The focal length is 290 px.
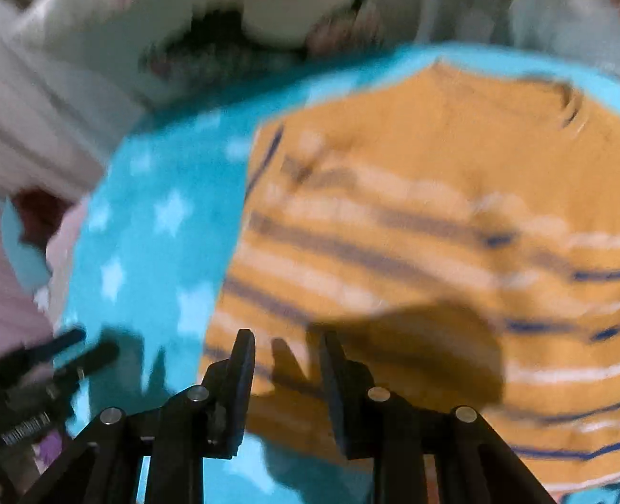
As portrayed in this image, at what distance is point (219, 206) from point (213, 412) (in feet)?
0.660

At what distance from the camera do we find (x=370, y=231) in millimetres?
145

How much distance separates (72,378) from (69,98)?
42.8 centimetres

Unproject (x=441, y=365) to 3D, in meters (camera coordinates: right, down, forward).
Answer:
(0.060, 0.050, 0.115)

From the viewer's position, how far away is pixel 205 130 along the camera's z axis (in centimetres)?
30.3

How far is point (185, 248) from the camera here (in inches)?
9.66

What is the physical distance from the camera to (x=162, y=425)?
0.195ft

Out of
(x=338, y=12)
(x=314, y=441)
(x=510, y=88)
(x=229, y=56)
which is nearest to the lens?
(x=314, y=441)

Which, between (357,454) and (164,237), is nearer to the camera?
(357,454)

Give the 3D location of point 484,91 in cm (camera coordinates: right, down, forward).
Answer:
(14.2, -12.8, 17.9)

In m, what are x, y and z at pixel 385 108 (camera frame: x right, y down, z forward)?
(0.059, -0.108, 0.199)

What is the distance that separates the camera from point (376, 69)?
0.242 metres

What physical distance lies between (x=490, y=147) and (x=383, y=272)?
108mm

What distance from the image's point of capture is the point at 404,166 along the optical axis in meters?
0.167

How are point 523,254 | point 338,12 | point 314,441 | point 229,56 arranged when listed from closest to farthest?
point 523,254, point 314,441, point 338,12, point 229,56

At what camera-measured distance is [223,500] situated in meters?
0.148

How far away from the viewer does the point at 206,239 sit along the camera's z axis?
0.239 metres

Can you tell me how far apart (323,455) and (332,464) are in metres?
0.019

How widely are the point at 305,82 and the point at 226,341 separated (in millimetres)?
258

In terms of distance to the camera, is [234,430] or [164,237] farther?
[164,237]

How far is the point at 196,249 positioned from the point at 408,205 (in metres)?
0.175

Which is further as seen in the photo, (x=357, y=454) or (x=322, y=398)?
(x=322, y=398)

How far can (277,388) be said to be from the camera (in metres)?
0.145
